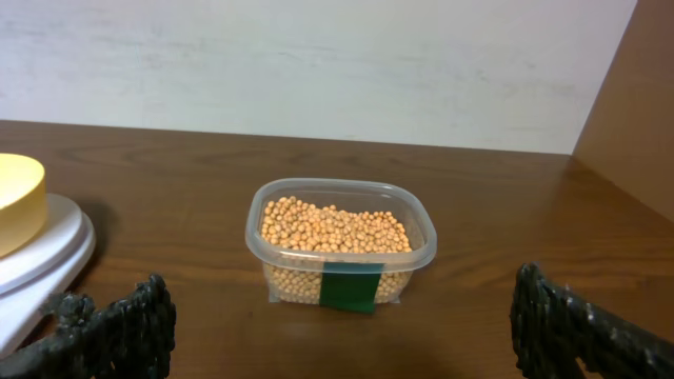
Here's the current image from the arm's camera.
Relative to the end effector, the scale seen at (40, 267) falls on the left.
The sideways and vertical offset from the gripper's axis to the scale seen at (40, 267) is 23 cm left and 10 cm down.
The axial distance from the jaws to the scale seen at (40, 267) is 14 cm.
